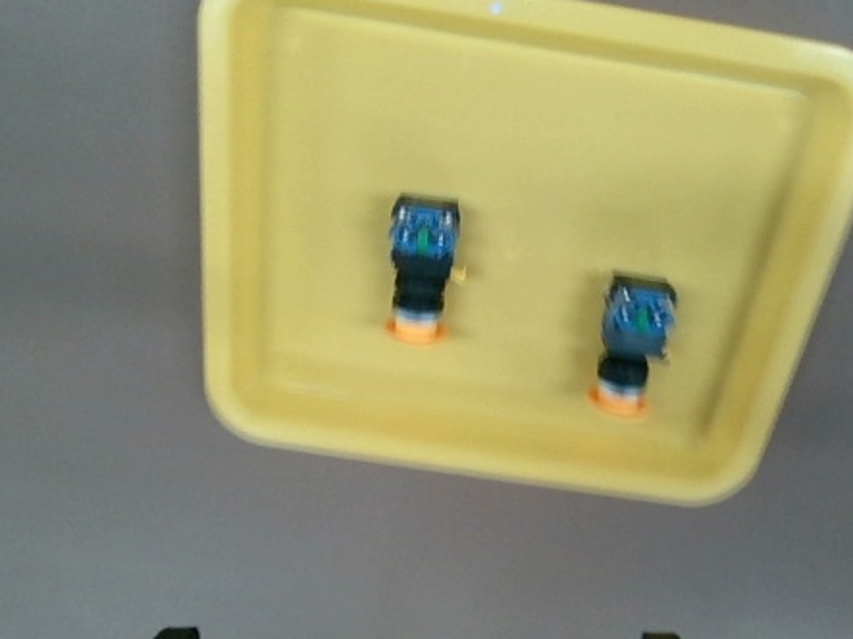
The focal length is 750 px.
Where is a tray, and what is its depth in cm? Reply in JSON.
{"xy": [245, 206], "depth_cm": 40.5}
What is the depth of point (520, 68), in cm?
37.9
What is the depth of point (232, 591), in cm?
54.7
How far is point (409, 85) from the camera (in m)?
0.385
